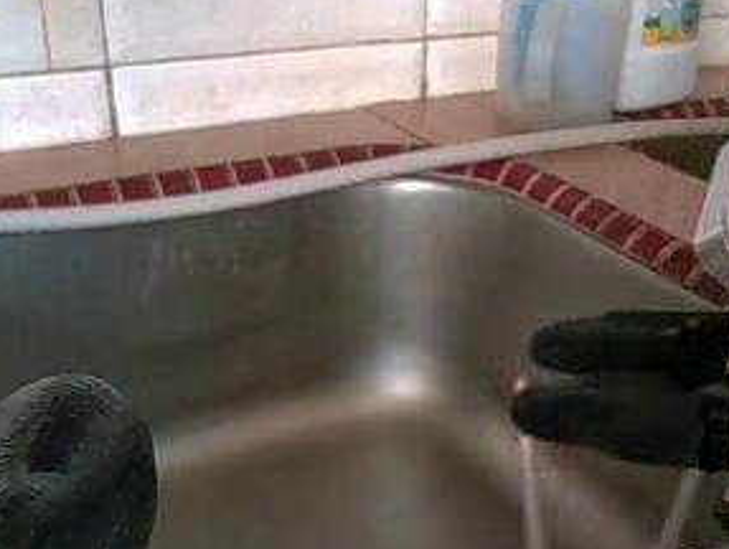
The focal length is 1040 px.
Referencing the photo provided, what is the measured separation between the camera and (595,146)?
22.51 inches

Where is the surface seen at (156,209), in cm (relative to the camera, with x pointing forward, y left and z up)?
(48.6, 9.6, 2.9)

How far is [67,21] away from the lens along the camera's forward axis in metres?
0.53

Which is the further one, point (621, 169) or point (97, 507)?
point (621, 169)

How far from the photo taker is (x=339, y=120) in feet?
1.98

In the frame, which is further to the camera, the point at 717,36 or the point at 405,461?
the point at 717,36

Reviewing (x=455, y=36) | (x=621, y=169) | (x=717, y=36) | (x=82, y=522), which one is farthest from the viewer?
(x=717, y=36)

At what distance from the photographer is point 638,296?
1.500 feet

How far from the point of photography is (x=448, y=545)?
489 mm

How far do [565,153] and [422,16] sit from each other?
0.444 ft

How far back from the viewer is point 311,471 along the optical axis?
0.54 metres

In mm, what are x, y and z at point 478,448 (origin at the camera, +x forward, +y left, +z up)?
(545, -62, -94)

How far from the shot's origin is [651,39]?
0.62 metres

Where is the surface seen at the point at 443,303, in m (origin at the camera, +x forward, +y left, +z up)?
(0.558, -0.043, -0.017)

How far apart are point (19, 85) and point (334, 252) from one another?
0.18 metres

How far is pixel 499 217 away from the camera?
52.9cm

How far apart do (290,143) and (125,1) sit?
0.354ft

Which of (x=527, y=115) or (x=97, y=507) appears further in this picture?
(x=527, y=115)

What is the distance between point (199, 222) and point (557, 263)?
6.86 inches

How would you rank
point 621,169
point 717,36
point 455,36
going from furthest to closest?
point 717,36 → point 455,36 → point 621,169

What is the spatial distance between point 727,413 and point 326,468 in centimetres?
31.4

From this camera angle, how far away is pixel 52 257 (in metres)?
0.47

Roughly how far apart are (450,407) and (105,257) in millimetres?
204
